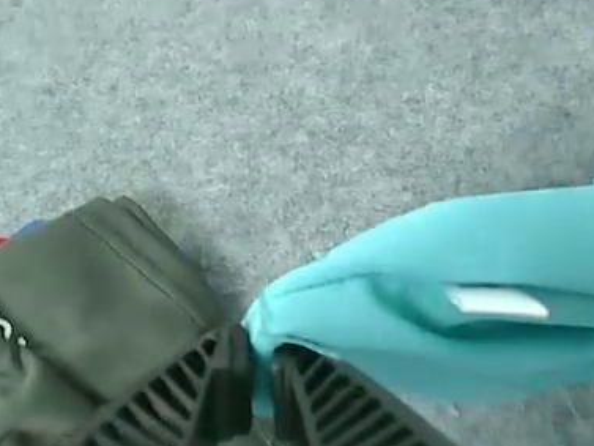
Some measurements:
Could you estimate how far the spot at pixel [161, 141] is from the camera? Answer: 294 millimeters.
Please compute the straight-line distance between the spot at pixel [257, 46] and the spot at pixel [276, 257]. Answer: 89 millimeters.
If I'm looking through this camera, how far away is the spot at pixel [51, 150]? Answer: 295 millimeters.
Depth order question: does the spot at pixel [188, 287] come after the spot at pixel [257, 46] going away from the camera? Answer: No.
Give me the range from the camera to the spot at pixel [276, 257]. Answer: 280 millimeters.
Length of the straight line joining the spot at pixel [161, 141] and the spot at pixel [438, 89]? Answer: 115 millimeters.
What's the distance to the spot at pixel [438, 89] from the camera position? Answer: 290 millimeters.
